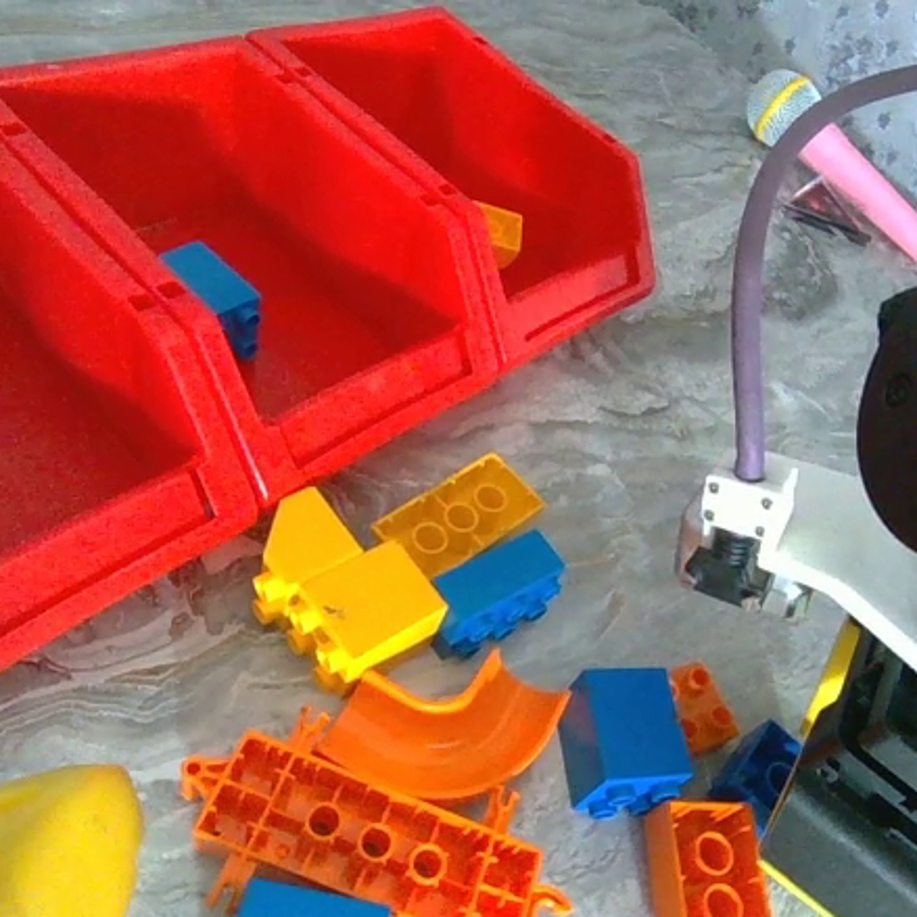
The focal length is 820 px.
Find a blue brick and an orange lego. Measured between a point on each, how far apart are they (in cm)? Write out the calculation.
Blue brick: pixel (621, 740), depth ≈ 26.6 cm
Orange lego: pixel (704, 719), depth ≈ 30.7 cm
Difference in the image plane ≈ 3.6 cm
Depth difference = 30.7 - 26.6 = 4.1 cm
Total distance = sqrt(difference in the image plane^2 + depth difference^2) = sqrt(3.6^2 + 4.1^2) = 5.5 cm
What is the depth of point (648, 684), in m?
0.281
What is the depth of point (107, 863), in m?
0.088
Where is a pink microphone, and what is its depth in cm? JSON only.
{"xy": [784, 92], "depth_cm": 59.1}
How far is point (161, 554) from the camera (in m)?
0.251
